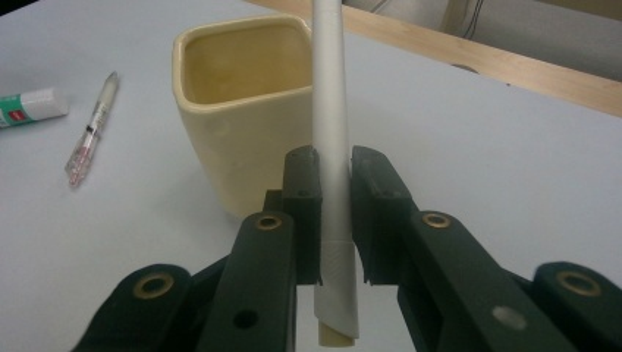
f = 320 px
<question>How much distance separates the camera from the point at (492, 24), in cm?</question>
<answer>167.5 cm.</answer>
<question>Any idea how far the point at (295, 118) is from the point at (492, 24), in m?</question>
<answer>1.959 m.</answer>
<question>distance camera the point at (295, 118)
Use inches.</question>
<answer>6.5 in.</answer>
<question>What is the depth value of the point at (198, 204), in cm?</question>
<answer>24.3 cm.</answer>
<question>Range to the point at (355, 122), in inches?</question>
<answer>11.7 in.</answer>
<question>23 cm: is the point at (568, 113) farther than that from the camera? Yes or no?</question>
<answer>Yes.</answer>
